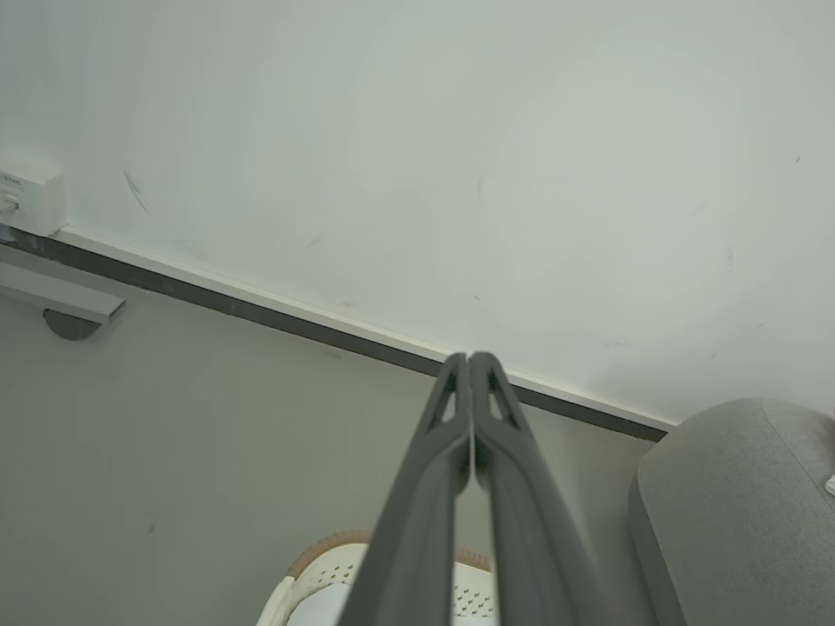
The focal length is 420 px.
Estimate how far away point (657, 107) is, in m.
0.56
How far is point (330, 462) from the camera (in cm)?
61.8
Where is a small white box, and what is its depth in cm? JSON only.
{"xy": [24, 193], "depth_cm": 56.4}
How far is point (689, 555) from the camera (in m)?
0.55
